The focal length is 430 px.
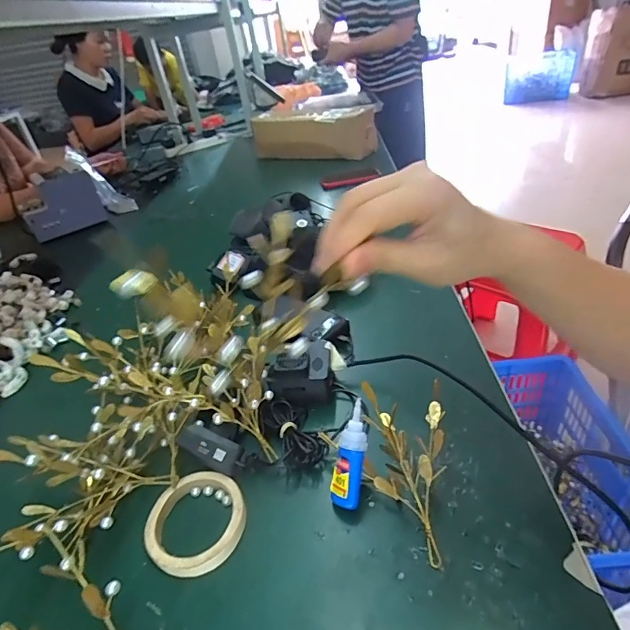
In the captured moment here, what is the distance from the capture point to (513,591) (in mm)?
347

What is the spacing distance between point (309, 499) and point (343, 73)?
2313mm

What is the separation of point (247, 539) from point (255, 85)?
4.786 ft

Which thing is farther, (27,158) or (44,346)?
(27,158)

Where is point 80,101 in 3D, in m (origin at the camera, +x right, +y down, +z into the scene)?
(-1.090, -0.992, 1.978)

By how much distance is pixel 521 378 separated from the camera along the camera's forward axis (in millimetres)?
1054

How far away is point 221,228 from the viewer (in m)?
1.114

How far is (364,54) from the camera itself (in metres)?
1.792

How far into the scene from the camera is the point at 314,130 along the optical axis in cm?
127.3

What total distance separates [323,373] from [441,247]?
0.302 meters

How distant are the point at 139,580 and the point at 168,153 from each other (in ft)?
5.043

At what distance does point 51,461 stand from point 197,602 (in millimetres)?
183

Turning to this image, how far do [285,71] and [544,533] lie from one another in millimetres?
2516

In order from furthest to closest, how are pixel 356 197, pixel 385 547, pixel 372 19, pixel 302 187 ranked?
pixel 372 19, pixel 302 187, pixel 385 547, pixel 356 197

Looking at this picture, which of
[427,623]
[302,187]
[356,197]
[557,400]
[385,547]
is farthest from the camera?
[302,187]

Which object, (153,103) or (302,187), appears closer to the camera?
(302,187)

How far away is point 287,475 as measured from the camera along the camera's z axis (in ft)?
1.536

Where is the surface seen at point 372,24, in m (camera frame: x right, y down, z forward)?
(0.237, -1.198, 1.751)

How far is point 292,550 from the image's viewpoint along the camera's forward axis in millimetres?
398

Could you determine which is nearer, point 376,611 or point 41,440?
point 376,611

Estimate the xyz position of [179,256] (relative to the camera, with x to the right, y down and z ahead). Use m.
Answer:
(-0.343, -0.147, 1.074)

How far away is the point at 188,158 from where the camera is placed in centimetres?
164.6

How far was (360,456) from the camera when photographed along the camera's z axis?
41.3 centimetres
